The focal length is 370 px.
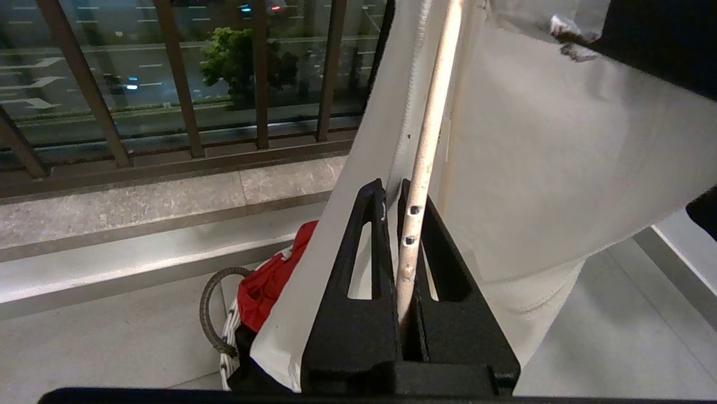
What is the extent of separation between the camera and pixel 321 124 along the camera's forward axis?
772 mm

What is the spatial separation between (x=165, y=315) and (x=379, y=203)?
0.905 m

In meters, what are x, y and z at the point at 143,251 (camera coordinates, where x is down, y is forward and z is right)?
(0.099, 0.778, -0.457)

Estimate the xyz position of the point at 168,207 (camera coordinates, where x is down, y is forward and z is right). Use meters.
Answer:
(0.004, 0.709, -0.366)

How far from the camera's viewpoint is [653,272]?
3.845 ft

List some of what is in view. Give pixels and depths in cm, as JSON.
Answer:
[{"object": "dark balcony railing", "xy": [179, 85], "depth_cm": 59.4}, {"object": "red cloth", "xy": [269, 280], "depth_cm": 59.1}]

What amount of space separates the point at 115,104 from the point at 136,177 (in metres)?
0.147

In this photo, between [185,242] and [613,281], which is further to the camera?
[613,281]

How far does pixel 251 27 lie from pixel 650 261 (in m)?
1.391

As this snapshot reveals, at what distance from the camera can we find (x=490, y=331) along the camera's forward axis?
77 millimetres

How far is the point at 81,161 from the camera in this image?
0.668 metres

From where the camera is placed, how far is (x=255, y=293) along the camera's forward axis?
0.583m

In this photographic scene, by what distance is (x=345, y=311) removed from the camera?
0.270 feet

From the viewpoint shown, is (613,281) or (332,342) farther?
(613,281)

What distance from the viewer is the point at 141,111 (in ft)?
2.113

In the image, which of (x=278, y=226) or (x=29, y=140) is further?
(x=278, y=226)

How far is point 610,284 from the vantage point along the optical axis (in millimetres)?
1120

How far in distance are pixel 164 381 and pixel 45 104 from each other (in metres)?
0.581
